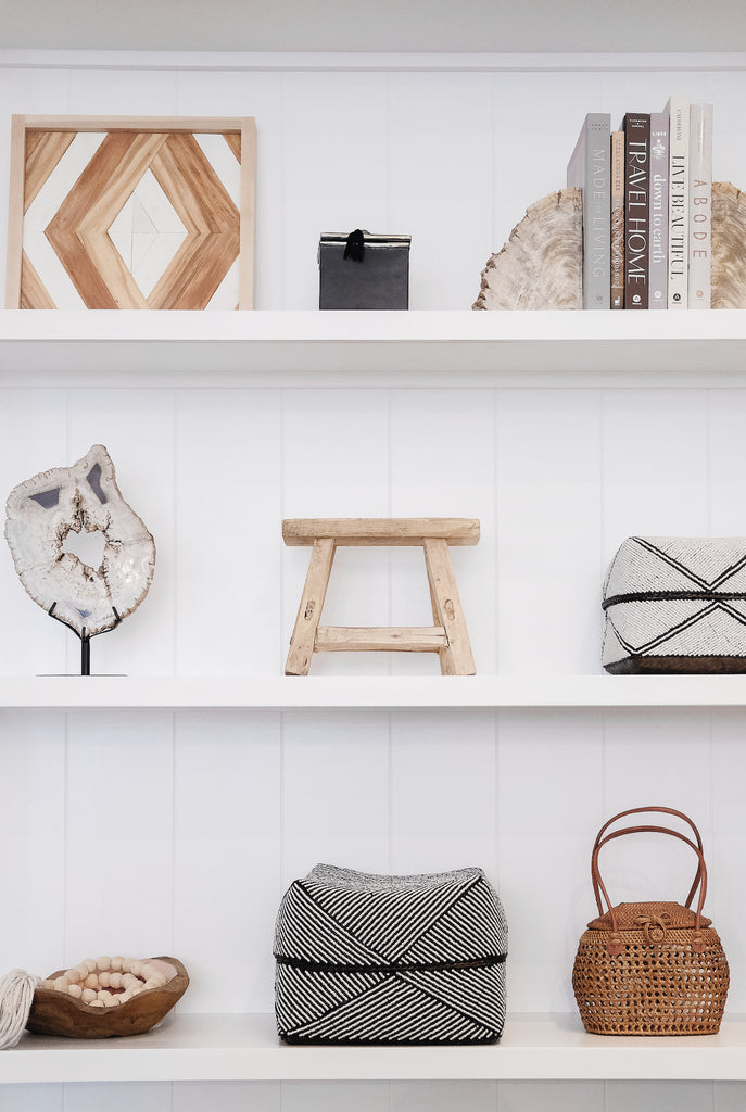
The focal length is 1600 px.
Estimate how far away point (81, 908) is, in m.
2.42
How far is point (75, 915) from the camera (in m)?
2.42
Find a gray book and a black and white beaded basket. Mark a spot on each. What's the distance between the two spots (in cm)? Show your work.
Gray book: pixel (594, 205), depth ≈ 227.2 cm
Black and white beaded basket: pixel (390, 959), depth ≈ 217.8 cm
Offset across the image ≈ 108.5 cm
Depth offset = 227.2 − 217.8 = 9.4 cm
Total distance = √(offset across the image² + depth offset²) = √(108.5² + 9.4²) = 108.9 cm
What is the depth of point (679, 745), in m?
2.46
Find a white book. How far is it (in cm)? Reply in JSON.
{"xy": [679, 201], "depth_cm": 227.0}
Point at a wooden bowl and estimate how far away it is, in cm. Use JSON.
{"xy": [104, 1019], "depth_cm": 220.4}
